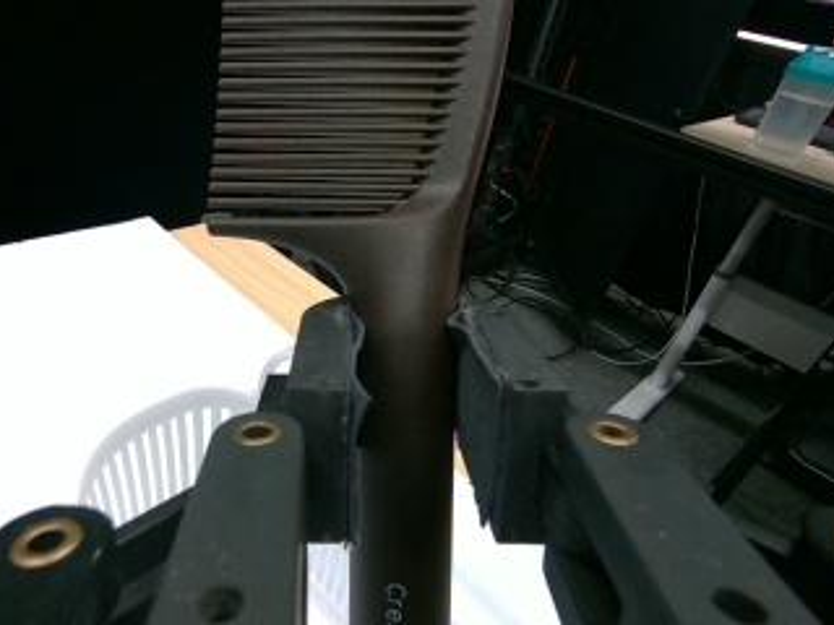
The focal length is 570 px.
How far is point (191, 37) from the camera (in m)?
0.780
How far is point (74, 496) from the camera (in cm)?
29.9
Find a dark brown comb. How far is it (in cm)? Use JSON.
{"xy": [379, 170], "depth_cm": 8.6}
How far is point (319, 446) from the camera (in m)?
0.072
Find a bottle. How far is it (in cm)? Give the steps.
Pixel: (804, 97)
Edges: (779, 80), (827, 115)
Apparent span = sqrt((827 - 779)**2 + (115 - 80)**2) = 59 px
Physical span ~ 9.1 cm
Depth = focal length * physical span / apparent span = 570 * 9.1 / 59 = 87.9 cm
